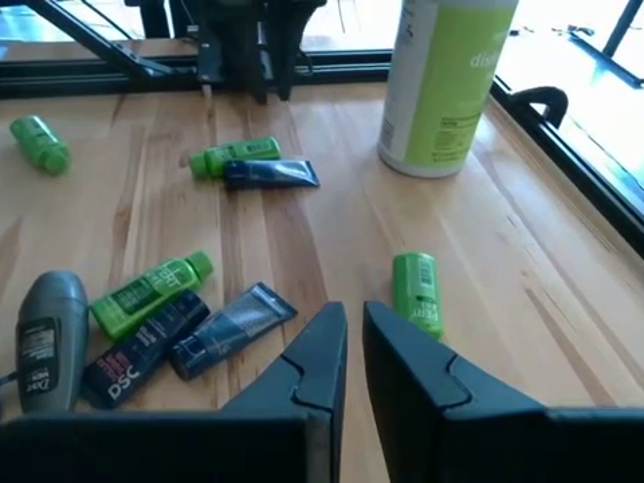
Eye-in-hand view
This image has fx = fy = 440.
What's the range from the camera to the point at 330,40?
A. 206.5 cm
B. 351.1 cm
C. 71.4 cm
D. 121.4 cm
C. 71.4 cm

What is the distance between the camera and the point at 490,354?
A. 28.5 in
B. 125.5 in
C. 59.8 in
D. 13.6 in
D. 13.6 in

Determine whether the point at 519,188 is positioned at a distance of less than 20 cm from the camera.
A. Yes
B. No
B. No

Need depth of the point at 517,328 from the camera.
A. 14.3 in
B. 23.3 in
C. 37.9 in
A. 14.3 in

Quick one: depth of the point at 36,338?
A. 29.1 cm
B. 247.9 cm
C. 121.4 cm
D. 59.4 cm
A. 29.1 cm

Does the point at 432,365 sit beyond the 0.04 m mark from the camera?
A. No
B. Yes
B. Yes

